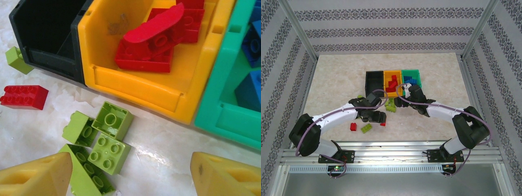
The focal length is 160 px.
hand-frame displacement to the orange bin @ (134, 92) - Right by 0 in, then up by 0 in, then forward by 3 in.
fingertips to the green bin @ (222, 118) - Right by 3 in, then up by 0 in, then forward by 1 in.
